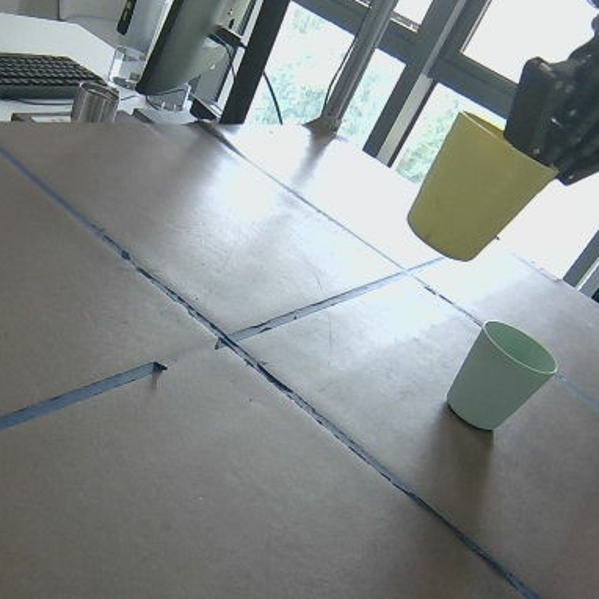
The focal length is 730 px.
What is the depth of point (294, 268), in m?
0.81
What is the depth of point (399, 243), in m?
1.02
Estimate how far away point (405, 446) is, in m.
0.62
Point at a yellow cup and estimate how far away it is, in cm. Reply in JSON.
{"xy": [480, 181], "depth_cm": 48.8}
